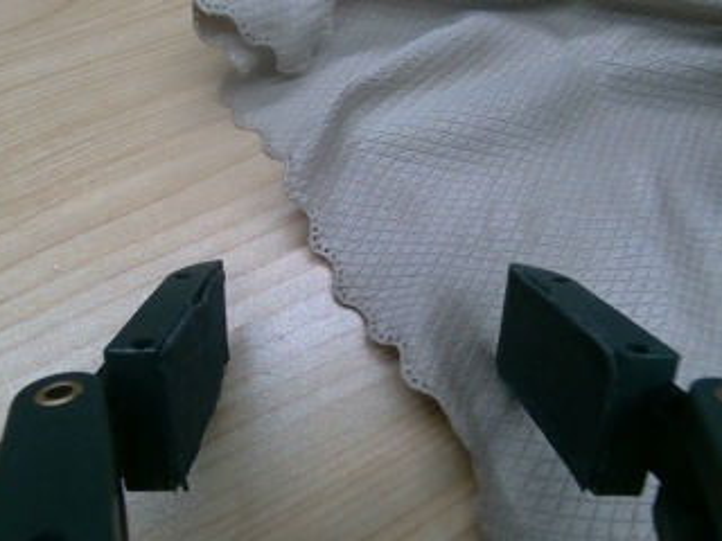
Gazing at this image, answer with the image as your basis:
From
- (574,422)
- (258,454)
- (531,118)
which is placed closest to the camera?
(574,422)

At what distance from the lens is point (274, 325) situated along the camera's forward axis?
11.0cm

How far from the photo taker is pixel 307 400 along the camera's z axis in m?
0.102

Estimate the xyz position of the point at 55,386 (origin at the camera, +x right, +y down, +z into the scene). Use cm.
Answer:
(-4.1, 1.6, 6.2)

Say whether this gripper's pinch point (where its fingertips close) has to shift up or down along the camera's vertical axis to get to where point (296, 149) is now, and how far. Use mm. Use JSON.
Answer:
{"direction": "up", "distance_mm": 38}

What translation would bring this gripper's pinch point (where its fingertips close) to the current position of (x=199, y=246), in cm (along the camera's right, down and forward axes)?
(-3.9, -1.3, 0.5)

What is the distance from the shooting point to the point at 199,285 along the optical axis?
82mm

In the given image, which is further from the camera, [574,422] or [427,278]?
[427,278]

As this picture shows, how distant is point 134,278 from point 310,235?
43 mm

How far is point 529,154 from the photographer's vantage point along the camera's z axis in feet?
0.427

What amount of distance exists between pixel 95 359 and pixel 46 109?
0.281 feet

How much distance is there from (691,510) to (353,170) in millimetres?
86

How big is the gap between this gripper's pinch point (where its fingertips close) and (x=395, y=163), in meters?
0.034

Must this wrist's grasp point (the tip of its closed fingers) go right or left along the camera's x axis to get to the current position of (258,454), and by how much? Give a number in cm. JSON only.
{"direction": "left", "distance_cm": 2.0}

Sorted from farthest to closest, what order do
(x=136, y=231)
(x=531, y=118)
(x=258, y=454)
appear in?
(x=531, y=118)
(x=136, y=231)
(x=258, y=454)

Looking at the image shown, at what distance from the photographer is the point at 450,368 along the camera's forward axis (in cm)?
9.9

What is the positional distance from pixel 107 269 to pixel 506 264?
9.2 centimetres

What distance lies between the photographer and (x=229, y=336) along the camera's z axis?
0.353 feet

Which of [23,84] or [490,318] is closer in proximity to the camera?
[490,318]

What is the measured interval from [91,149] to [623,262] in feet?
0.452

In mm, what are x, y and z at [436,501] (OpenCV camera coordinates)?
(14, 44, 95)

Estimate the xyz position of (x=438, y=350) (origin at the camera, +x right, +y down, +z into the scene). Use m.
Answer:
(0.015, 0.016, 0.100)

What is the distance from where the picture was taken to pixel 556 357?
7.7cm

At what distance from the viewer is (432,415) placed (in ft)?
0.338

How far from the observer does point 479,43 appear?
15.4 cm

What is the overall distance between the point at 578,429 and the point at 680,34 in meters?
0.158
